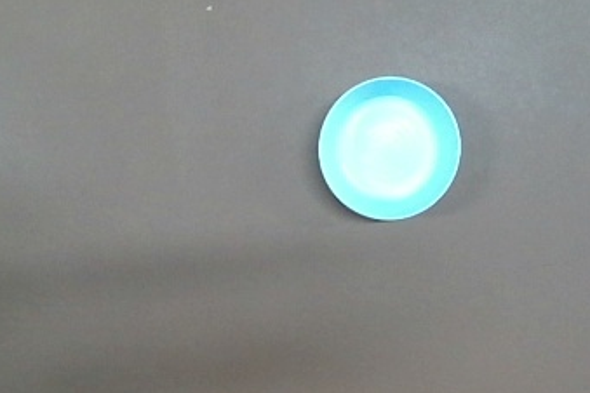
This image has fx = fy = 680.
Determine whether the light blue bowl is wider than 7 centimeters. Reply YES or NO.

YES

